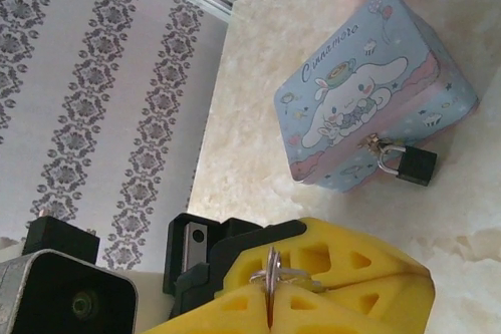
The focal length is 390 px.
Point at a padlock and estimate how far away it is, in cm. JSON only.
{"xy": [417, 164], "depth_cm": 35.7}
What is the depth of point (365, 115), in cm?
34.8
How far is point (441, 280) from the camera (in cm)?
33.1
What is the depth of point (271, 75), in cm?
62.1
